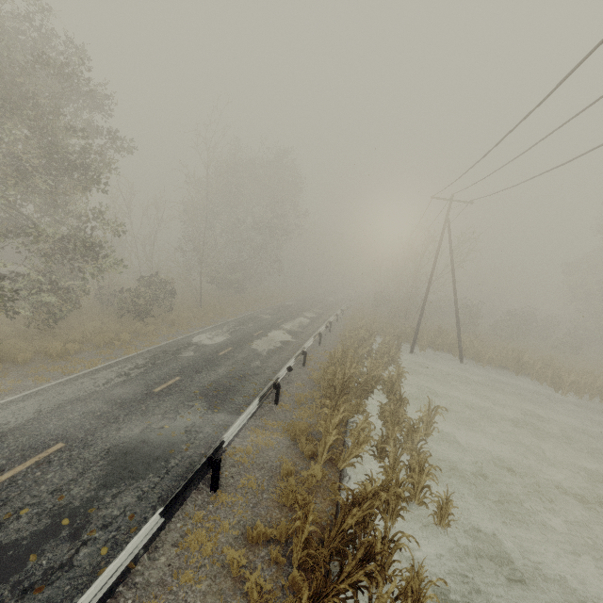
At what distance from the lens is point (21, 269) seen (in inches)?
1357

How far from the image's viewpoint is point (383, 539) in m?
5.95

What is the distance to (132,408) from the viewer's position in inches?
401

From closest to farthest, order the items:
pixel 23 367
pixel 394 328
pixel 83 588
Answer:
pixel 83 588, pixel 23 367, pixel 394 328

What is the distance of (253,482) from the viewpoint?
7.89 m

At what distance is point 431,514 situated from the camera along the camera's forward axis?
7.84m

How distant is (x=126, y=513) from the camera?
21.1 feet

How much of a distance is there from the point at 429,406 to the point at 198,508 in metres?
8.82

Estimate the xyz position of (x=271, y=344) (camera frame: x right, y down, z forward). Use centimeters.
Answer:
(-195, 282, 1981)

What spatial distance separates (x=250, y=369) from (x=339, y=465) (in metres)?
7.06

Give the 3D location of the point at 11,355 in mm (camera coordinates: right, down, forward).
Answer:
(-12627, 2361, 13141)

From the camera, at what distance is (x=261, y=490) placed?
7.82 meters

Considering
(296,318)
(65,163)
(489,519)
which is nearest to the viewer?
(489,519)

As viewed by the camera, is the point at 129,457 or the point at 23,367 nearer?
the point at 129,457

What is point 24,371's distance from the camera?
40.2ft

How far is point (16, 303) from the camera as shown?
20172mm

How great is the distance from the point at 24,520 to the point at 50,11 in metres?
19.2

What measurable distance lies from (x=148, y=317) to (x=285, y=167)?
24.5m

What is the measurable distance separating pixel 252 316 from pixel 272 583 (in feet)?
75.6

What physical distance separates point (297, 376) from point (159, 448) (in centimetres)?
815

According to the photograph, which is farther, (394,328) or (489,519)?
(394,328)

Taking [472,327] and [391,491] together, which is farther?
[472,327]

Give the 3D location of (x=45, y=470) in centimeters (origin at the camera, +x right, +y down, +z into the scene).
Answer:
(-605, 400, 713)
